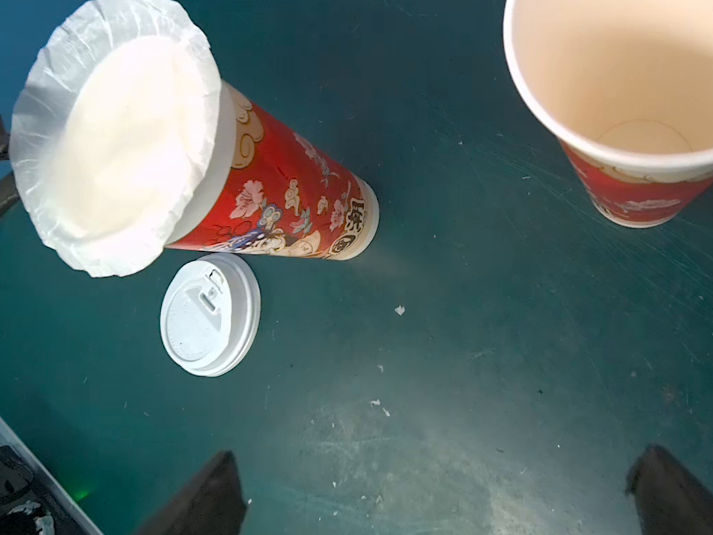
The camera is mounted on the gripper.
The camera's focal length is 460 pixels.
- Estimate the camera's range to point (137, 517). In inches, please.
- about 16.4 in
- State how much farther from the camera point (279, 452) is than point (594, 450). In inches, please.
- about 4.2 in
- From the camera, how far is point (318, 39) (inches)?
- about 15.3 in
- How far into the scene is point (307, 430), counting from the camera (inches)?
- about 13.6 in
- which of point (547, 221) and point (317, 442) does the camera see from farther away
- point (317, 442)
- dist point (279, 452) to point (317, 442) (inches)?
- about 1.3 in
